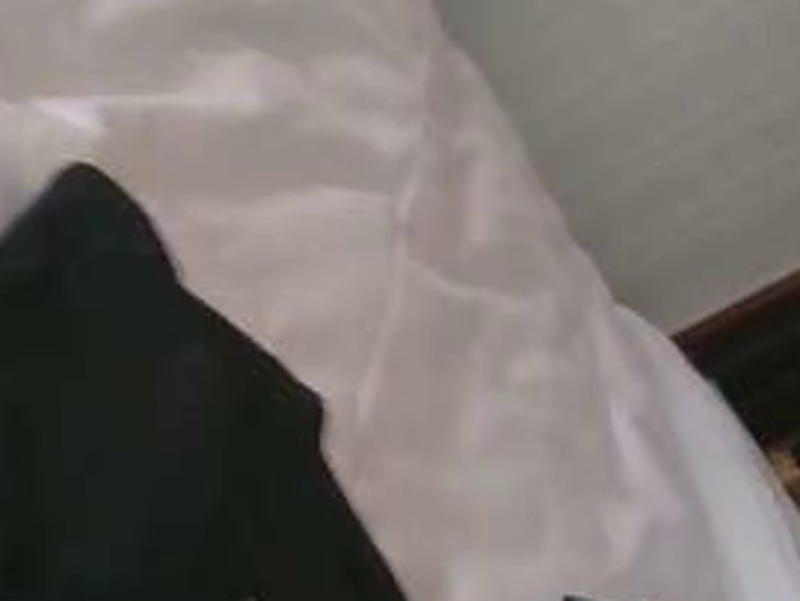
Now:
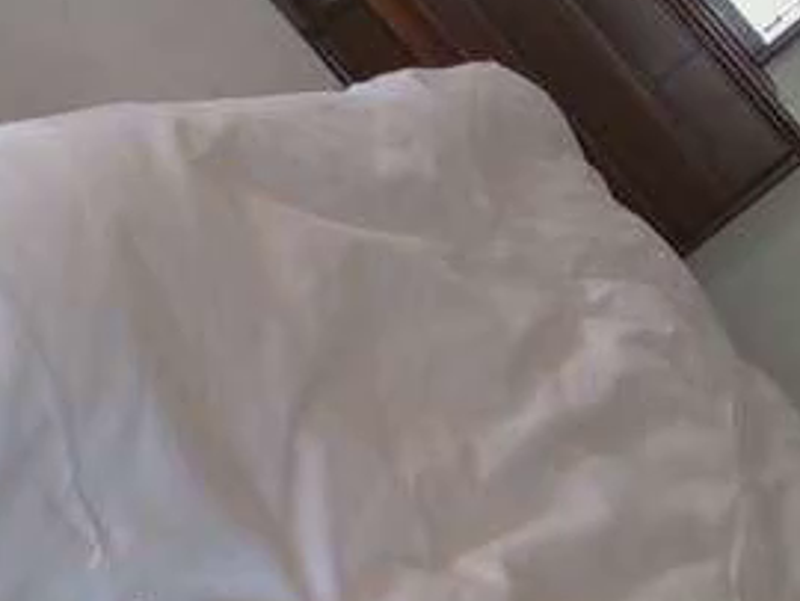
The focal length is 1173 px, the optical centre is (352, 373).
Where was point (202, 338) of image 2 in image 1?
out of view
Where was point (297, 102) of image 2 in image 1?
out of view
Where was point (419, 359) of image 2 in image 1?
out of view
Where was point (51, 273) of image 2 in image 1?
out of view
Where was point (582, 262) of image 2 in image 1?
out of view
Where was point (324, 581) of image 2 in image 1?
out of view
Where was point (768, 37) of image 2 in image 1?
out of view
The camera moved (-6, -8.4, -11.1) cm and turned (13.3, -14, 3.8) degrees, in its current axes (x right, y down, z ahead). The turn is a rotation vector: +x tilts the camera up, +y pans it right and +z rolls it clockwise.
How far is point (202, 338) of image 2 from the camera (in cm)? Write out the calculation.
In image 1: out of view, so can't triangulate
Estimated depth: about 45.4 cm
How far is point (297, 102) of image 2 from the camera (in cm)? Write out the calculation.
In image 1: out of view, so can't triangulate
Estimated depth: about 80.3 cm
